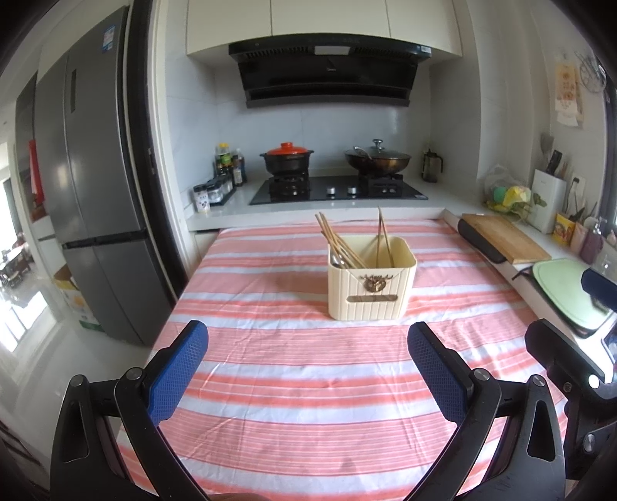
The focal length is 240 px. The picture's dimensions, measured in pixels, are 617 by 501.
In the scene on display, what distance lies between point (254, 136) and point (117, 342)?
1.660 m

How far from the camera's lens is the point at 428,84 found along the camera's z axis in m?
1.007

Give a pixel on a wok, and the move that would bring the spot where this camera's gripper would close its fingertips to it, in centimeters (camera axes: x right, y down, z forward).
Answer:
(378,158), offset (29.8, -43.3, 76.4)

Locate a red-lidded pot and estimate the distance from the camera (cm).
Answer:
(287,158), 95.9 cm

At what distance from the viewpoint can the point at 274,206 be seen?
0.886 m

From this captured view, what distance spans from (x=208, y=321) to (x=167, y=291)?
64.6cm

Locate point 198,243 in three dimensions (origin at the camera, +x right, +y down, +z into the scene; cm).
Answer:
(-44.0, -4.6, 89.8)

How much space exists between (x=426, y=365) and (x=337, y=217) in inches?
30.72

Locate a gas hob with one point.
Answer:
(339,189)

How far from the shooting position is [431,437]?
8.87 inches

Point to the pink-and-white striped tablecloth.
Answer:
(309, 385)

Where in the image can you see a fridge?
[93,193]

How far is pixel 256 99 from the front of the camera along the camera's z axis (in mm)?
1016

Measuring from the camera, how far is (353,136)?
1.206 metres

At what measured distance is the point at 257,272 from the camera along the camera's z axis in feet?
1.974

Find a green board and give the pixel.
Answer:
[567,285]

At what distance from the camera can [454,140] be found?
944 millimetres

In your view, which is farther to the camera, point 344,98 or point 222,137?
point 222,137

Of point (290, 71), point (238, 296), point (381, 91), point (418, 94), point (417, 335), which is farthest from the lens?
point (418, 94)

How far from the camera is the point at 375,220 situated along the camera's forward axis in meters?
0.842

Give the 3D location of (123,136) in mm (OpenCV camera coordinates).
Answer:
(-666, -433, 595)

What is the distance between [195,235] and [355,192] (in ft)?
2.205

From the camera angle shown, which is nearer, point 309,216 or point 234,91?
point 309,216
